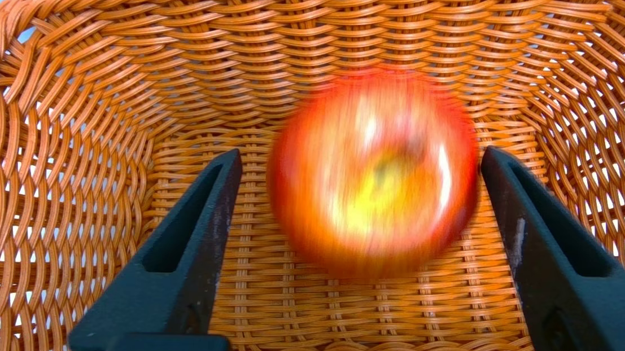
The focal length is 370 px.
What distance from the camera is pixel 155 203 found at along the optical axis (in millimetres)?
210

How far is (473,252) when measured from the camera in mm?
193

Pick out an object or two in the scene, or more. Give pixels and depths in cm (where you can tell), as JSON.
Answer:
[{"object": "orange wicker basket", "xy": [77, 112], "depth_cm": 17.5}, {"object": "red-and-yellow apple", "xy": [372, 174]}]

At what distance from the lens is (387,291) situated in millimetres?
188

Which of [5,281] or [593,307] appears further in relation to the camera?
[5,281]

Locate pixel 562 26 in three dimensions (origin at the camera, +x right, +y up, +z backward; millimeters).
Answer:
(123, 73, -173)

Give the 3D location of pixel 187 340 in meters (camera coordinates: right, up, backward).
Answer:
(-0.021, -0.028, -0.063)

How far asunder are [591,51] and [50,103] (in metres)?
0.256

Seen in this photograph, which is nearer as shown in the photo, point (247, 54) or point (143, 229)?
point (247, 54)

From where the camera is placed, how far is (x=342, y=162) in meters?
0.130

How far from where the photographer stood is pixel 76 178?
0.173 metres

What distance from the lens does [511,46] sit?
18.3 centimetres

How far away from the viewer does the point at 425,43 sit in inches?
7.10

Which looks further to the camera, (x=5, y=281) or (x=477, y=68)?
(x=477, y=68)

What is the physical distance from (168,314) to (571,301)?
0.082 m

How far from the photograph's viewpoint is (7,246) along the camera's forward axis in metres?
0.143

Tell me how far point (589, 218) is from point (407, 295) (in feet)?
0.334

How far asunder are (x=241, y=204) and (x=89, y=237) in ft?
0.242
